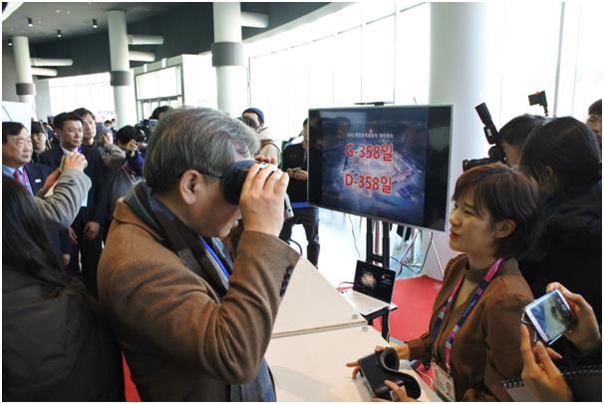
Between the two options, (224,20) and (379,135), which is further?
(224,20)

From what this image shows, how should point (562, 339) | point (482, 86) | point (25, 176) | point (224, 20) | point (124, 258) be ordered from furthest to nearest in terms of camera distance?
point (224, 20) → point (482, 86) → point (25, 176) → point (562, 339) → point (124, 258)

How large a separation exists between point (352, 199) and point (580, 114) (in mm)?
2938

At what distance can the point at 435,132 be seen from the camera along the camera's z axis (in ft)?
6.46

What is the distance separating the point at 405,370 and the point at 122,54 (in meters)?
14.0

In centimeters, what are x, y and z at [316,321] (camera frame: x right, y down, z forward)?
(5, 42, 162)

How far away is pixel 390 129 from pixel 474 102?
5.26 feet

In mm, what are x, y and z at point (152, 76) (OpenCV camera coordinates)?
(-4421, -3726, 13672)

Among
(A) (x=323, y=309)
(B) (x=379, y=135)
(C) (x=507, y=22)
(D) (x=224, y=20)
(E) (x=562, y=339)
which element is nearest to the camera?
(E) (x=562, y=339)

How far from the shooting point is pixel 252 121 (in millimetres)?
4008

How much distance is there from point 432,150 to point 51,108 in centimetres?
2190

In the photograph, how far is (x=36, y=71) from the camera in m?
18.8

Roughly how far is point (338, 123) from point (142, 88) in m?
13.8

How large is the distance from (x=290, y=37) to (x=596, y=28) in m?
6.84

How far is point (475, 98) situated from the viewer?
3377mm

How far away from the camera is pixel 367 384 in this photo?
1.25 meters

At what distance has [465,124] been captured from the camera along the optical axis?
11.2 ft

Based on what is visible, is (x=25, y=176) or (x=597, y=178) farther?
(x=25, y=176)

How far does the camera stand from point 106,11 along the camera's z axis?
521 inches

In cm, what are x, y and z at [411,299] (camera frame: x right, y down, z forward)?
(83, 74, 351)

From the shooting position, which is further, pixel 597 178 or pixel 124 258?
pixel 597 178

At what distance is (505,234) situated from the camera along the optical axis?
1316 millimetres

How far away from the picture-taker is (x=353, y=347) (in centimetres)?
147
